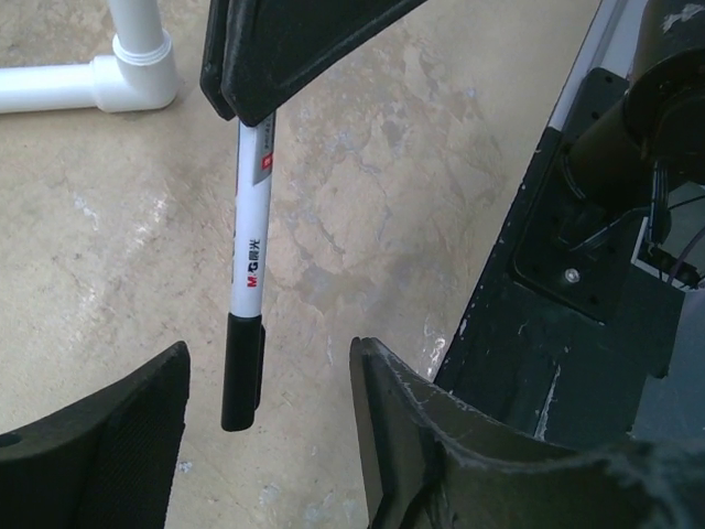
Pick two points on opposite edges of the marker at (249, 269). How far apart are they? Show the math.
Real size ≈ 9.7 cm
Endpoints: (240, 429), (258, 125)
Size in the image = sqrt((258 - 240)^2 + (429 - 125)^2) = 305 px
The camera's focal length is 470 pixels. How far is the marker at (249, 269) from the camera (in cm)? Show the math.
Depth = focal length * real size / size in the image = 470 * 9.7 / 305 = 14.9 cm
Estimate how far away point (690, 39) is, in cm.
20.8
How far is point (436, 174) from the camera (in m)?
0.32
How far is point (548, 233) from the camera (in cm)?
30.6
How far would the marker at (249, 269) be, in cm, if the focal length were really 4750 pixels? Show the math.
Depth = focal length * real size / size in the image = 4750 * 9.7 / 305 = 151.1 cm
